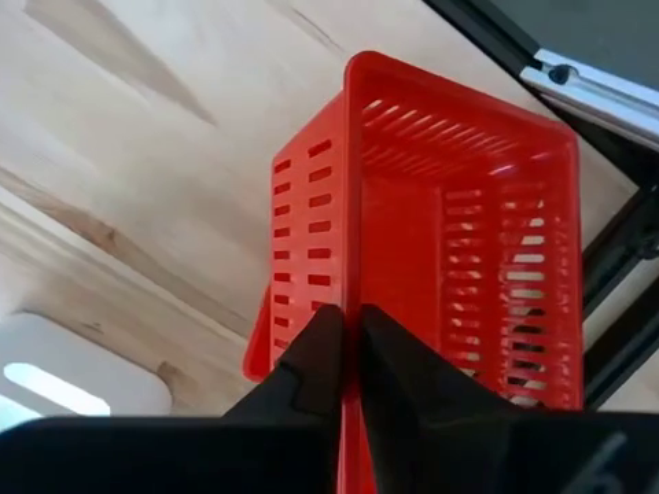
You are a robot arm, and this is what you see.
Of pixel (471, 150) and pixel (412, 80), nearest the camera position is pixel (412, 80).
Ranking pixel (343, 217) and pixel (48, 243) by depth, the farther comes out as pixel (48, 243).
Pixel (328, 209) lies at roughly 11.8 centimeters from the camera.
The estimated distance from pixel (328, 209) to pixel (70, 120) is 21.9 centimeters.
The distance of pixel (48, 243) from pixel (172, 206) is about 8.3 centimeters.
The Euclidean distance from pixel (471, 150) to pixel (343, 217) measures 8.9 centimeters.
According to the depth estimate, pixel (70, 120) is 25.8 centimeters from the camera.
